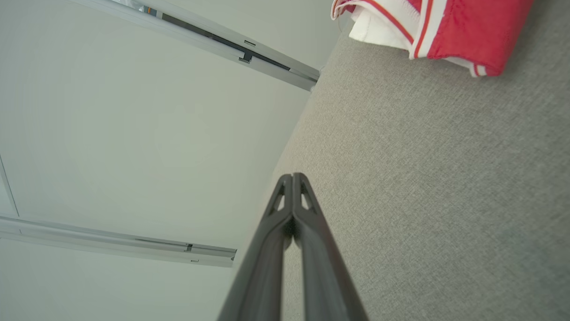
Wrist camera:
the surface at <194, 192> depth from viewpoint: 103.3 cm
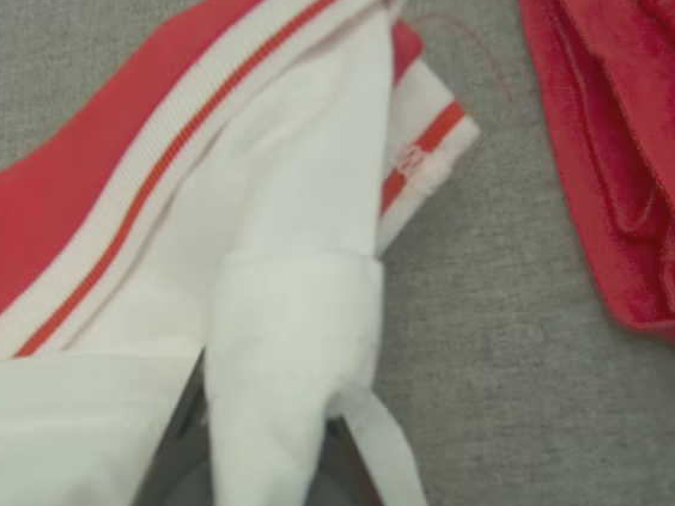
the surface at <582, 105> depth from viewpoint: 13.4 cm
